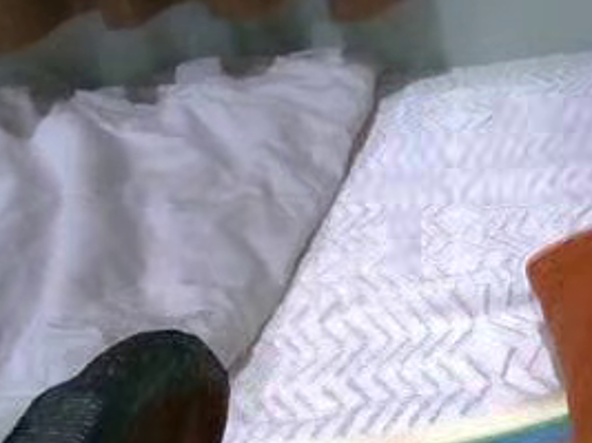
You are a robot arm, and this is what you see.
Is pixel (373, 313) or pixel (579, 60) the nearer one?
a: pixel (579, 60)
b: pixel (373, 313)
b: pixel (373, 313)
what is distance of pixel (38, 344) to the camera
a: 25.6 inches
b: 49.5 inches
a: 25.6 inches
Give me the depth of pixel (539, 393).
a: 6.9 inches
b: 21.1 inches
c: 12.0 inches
b: 21.1 inches
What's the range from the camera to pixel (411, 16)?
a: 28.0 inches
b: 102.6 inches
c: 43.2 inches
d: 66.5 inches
c: 43.2 inches
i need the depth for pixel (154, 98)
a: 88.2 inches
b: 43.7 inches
b: 43.7 inches
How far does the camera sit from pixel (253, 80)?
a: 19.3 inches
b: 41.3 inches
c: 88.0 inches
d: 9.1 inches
b: 41.3 inches
